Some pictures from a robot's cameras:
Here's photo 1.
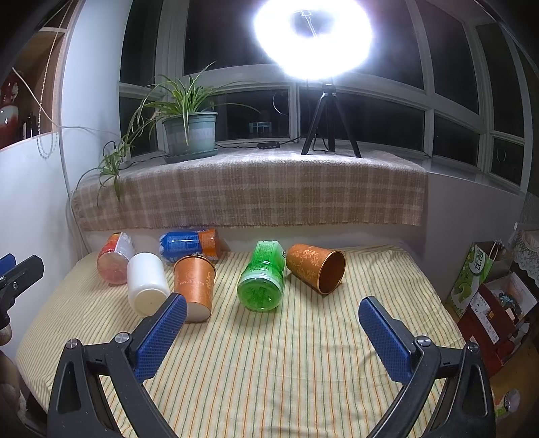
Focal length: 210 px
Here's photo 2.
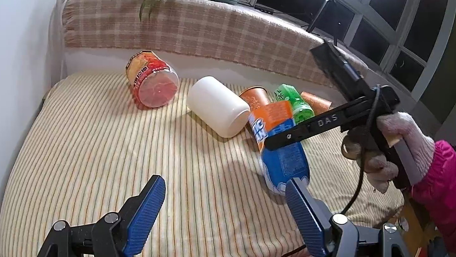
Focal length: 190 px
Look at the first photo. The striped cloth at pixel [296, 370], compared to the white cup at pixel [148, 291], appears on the right side in the image.
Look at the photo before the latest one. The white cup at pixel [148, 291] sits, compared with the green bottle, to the left in the photo.
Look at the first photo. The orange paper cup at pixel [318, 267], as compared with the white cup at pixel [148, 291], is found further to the right in the image.
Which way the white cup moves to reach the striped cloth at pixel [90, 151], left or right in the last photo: left.
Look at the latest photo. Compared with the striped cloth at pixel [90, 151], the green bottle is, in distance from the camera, farther.
